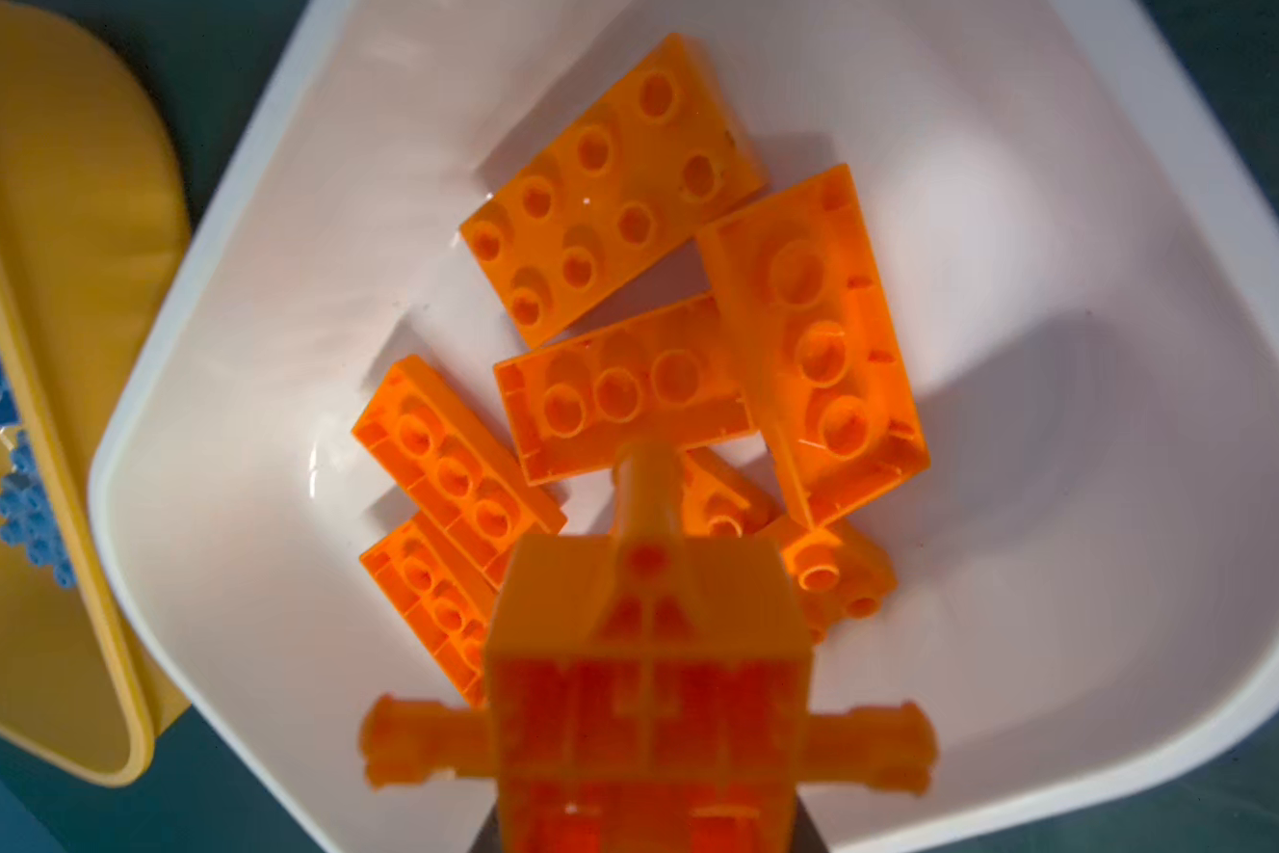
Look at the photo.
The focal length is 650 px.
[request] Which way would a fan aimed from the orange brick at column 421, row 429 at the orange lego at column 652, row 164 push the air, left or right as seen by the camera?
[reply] right
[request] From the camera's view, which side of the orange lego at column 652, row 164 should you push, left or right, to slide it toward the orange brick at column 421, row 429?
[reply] right
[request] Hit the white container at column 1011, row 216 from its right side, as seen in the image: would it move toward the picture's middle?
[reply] yes
